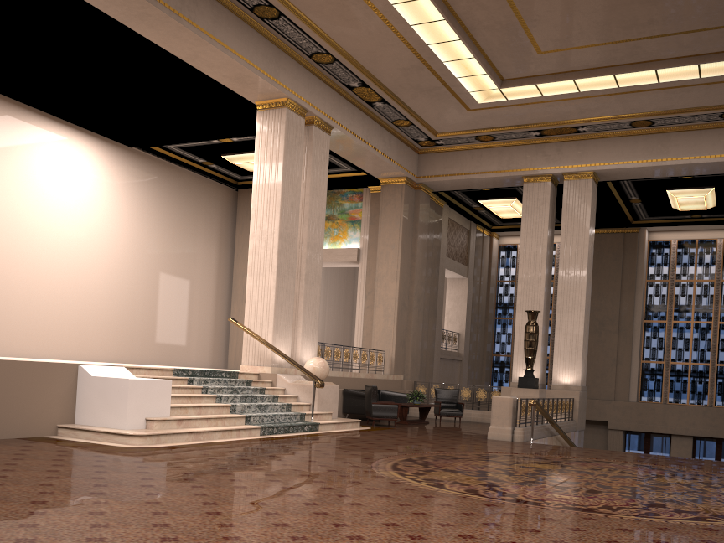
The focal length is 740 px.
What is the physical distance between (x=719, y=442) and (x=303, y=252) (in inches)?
592

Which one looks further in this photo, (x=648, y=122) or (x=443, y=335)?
(x=443, y=335)

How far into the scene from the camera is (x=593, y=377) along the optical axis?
79.1 feet

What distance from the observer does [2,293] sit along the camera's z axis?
15.6 metres

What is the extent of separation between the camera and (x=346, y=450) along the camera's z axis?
9874 millimetres

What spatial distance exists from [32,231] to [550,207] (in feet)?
40.0

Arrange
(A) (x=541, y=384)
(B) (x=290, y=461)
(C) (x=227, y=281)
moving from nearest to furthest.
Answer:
(B) (x=290, y=461), (A) (x=541, y=384), (C) (x=227, y=281)

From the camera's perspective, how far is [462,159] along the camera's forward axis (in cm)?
2001

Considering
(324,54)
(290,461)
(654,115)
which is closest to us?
(290,461)

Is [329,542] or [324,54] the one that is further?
[324,54]

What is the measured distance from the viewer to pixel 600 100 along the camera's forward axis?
654 inches

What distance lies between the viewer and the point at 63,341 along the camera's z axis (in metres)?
16.9

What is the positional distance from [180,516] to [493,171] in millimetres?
15931

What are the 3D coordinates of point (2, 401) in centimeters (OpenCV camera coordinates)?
(-438, 158, 890)

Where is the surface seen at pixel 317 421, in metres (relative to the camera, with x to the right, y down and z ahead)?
(-0.82, 2.73, 13.30)

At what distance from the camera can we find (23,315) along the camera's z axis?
15983mm

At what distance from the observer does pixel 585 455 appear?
11186 mm

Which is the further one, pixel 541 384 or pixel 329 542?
pixel 541 384

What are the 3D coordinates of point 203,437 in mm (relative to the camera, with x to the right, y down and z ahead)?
(-2210, 2302, 10077)

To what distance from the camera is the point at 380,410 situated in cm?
1499

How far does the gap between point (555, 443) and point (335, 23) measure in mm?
9343

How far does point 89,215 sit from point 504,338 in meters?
14.9

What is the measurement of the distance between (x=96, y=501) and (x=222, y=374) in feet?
26.7
